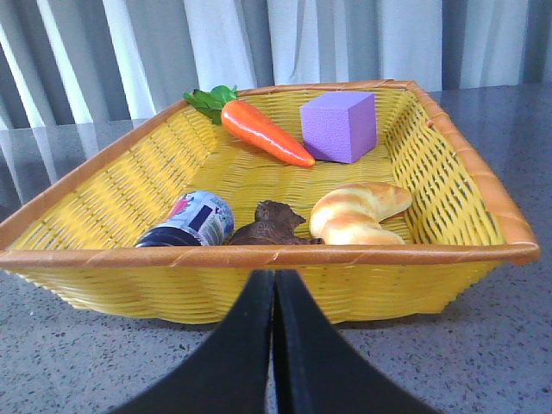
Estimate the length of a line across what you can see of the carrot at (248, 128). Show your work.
Actual size ≈ 3.8 cm
Edges: (241, 138), (261, 113)
Size in pixels = √((261 − 241)² + (138 − 113)²) = 32 px
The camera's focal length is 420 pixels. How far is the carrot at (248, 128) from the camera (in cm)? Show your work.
Distance from the camera = focal length × actual size ÷ size in pixels = 420 × 3.8 ÷ 32 = 49.9 cm
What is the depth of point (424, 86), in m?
0.71
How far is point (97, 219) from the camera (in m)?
0.32
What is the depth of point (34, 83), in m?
0.76
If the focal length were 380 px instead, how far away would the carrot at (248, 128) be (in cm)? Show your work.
Distance from the camera = focal length × actual size ÷ size in pixels = 380 × 3.8 ÷ 32 = 45.1 cm
